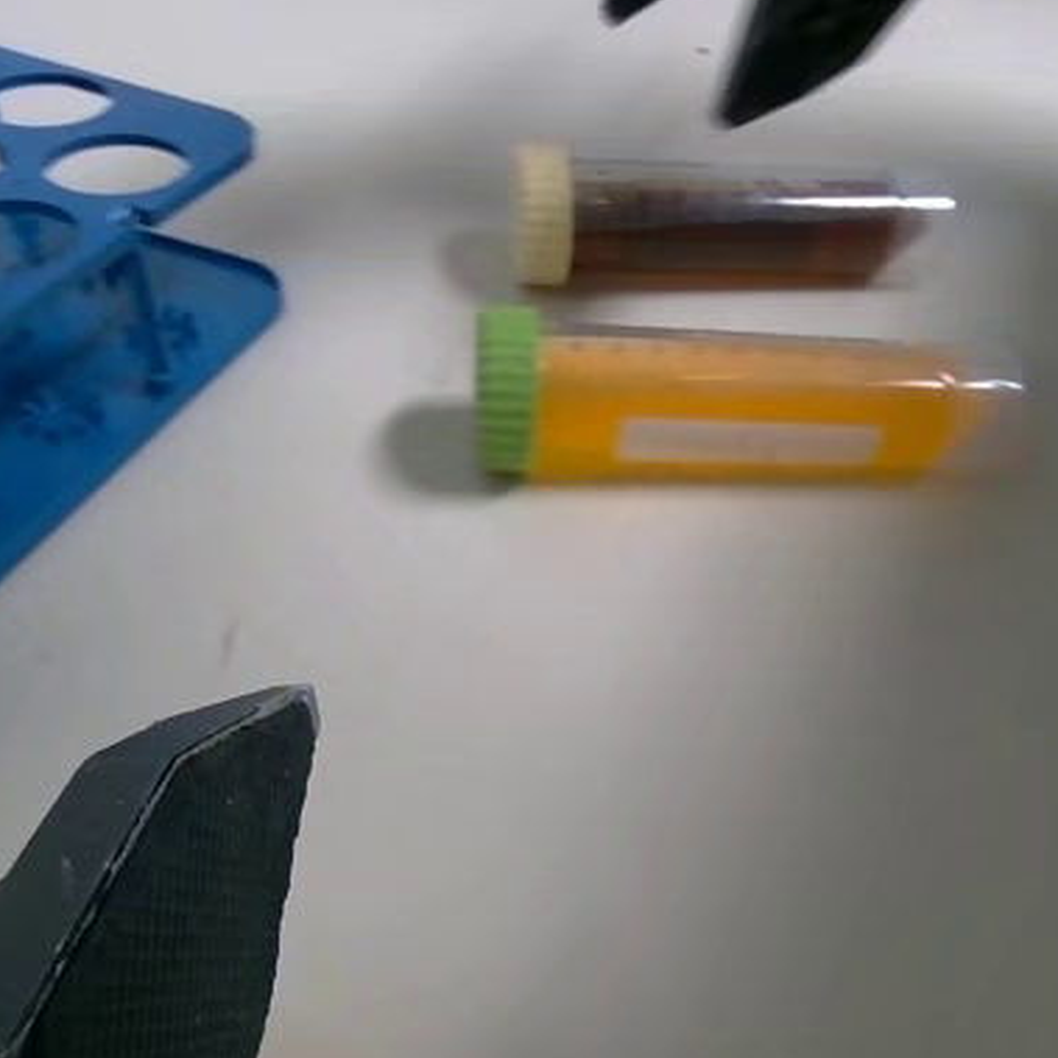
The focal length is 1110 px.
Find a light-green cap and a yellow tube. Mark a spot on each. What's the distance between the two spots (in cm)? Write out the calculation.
Light-green cap: at (506, 367), depth ≈ 22.2 cm
Yellow tube: at (582, 403), depth ≈ 22.9 cm
Offset in the image plane ≈ 1.6 cm
Depth offset = 22.9 - 22.2 = 0.7 cm
Distance = sqrt(offset in the image plane^2 + depth offset^2) = sqrt(1.6^2 + 0.7^2) = 1.7 cm
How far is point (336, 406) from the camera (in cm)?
25.4
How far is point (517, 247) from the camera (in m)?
0.284
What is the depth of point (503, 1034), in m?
0.156
